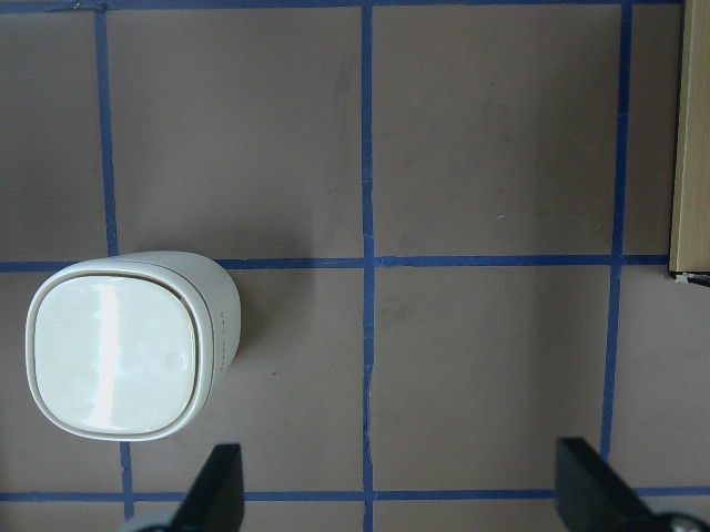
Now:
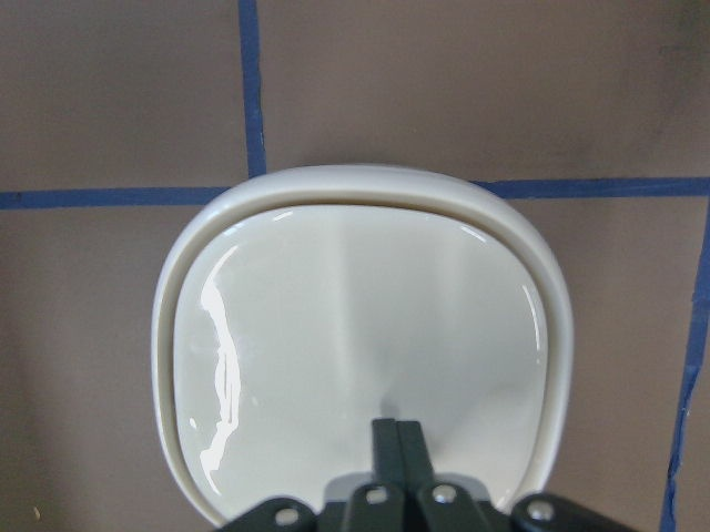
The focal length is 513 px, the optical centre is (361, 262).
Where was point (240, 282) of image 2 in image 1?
[64, 308]
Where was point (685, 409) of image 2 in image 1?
[367, 391]
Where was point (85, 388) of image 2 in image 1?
[6, 384]
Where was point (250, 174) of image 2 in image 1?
[108, 254]
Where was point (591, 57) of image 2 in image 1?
[292, 194]
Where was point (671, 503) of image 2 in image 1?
[368, 452]
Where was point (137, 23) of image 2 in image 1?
[45, 172]
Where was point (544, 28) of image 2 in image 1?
[266, 179]
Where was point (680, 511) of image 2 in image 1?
[374, 457]
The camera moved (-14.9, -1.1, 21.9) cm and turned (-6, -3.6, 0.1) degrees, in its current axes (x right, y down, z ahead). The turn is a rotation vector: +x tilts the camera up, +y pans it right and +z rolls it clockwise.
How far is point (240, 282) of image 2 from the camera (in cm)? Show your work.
In image 1: (64, 308)
Lens distortion: small
Corrected for the turn = (64, 308) rotated by (6, 3.6, -0.1) degrees = (107, 254)
Shift in x = 107 − 240 = -133 px
Pixels from centre = 107 − 361 = -254 px
Depth = (focal length × move right − pixels from centre × move ahead) ÷ shift = (513 × (-14.9) − (-254) × 21.9) ÷ (-133) = (-7643.7 − (-5562.6)) ÷ (-133) = -2081.1 ÷ (-133) = 15.6 cm
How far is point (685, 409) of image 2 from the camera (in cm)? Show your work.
In image 1: (367, 391)
Lens distortion: small
Corrected for the turn = (367, 391) rotated by (6, 3.6, -0.1) degrees = (399, 335)
Shift in x = 399 − 685 = -286 px
Pixels from centre = 399 − 361 = 38 px
Depth = (focal length × move right − pixels from centre × move ahead) ÷ shift = (513 × (-14.9) − 38 × 21.9) ÷ (-286) = (-7643.7 − 832.2) ÷ (-286) = -8475.9 ÷ (-286) = 29.6 cm
